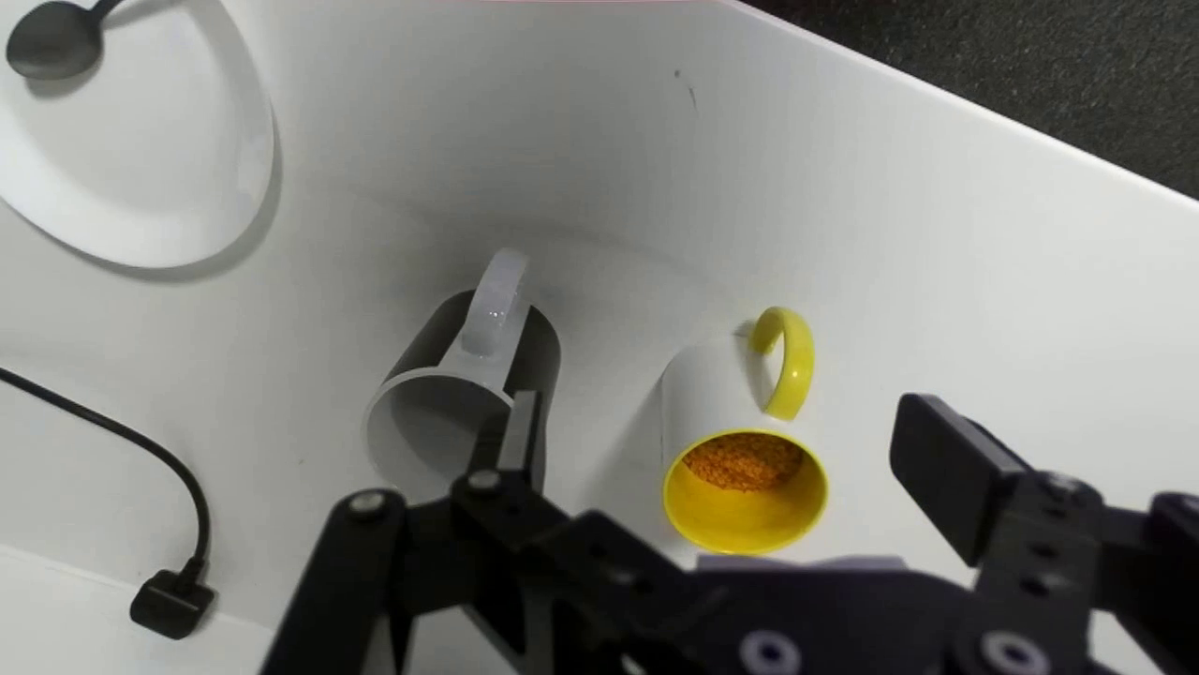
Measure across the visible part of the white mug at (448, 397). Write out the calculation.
Real size ≈ 12.2 cm
Opposite edges: (375, 465), (541, 313)
Apparent size = √((541 - 375)² + (465 - 313)²) = 225 px
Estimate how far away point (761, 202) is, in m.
0.342
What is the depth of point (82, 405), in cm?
44.8
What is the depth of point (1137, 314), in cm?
35.4
